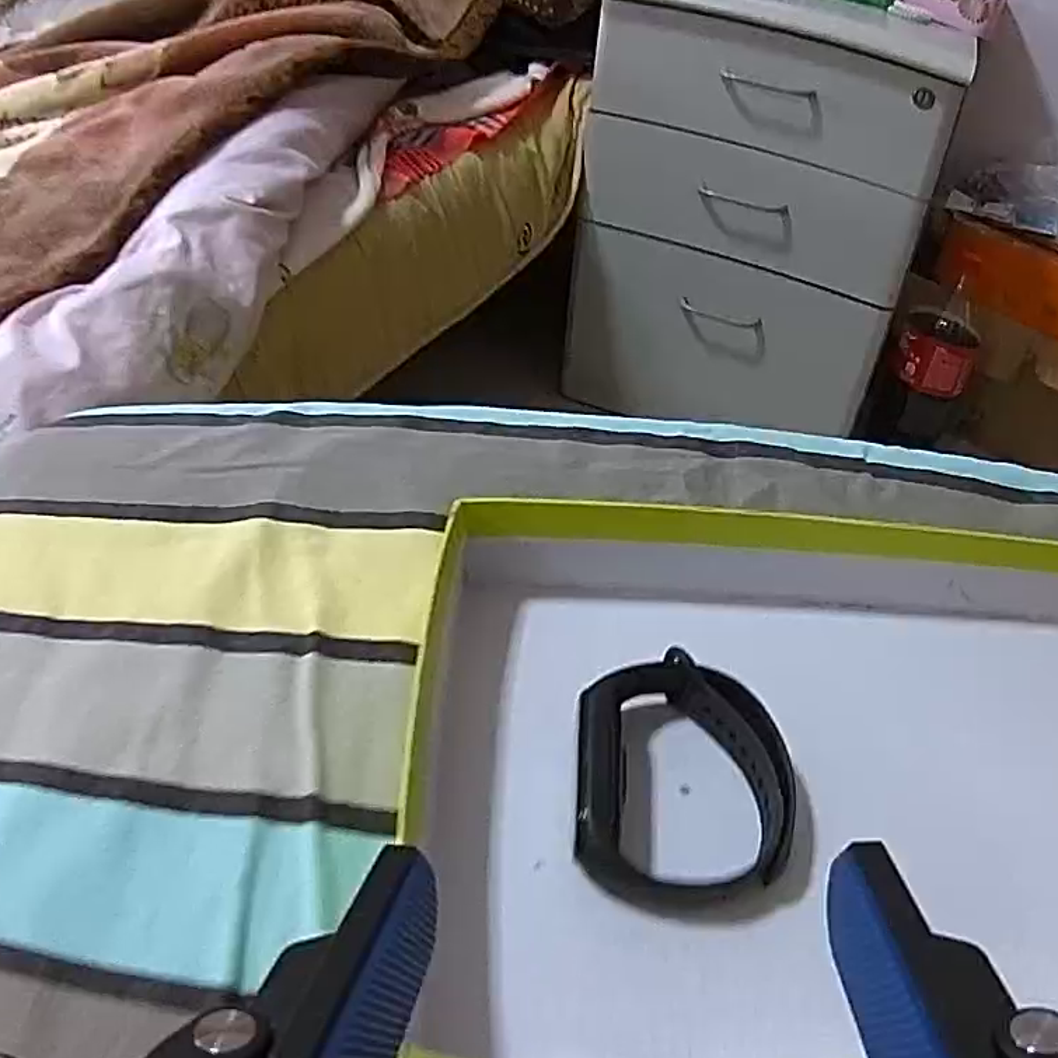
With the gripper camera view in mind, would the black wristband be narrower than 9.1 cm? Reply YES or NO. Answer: YES.
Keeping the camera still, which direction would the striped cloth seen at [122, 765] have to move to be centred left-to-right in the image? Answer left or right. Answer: right
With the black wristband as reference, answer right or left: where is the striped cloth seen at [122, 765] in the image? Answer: left
